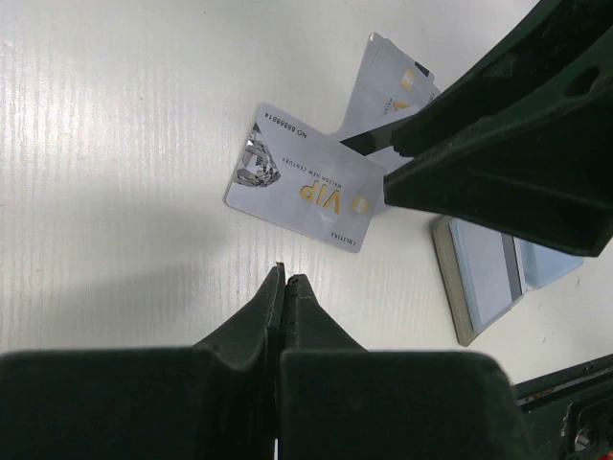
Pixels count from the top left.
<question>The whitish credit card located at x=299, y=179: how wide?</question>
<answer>About 0.054 m.</answer>
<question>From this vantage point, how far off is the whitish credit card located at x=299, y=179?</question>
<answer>About 0.200 m.</answer>
